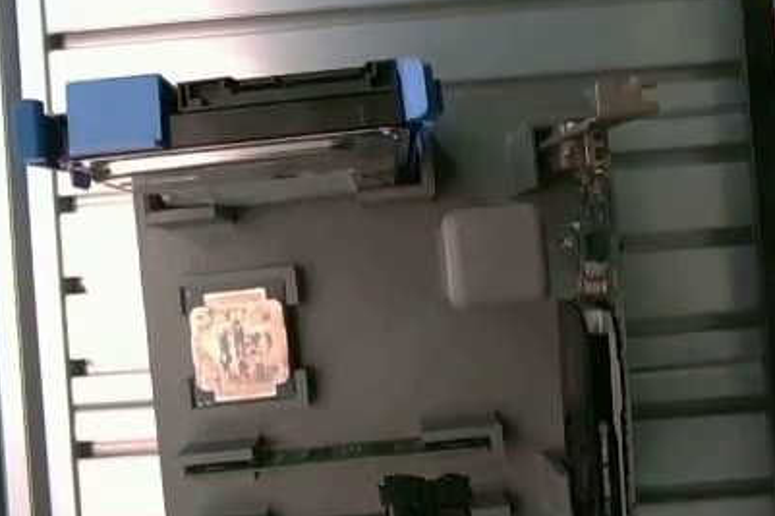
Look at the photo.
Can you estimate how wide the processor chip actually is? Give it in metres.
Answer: 0.044
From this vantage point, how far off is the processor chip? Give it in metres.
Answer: 0.343
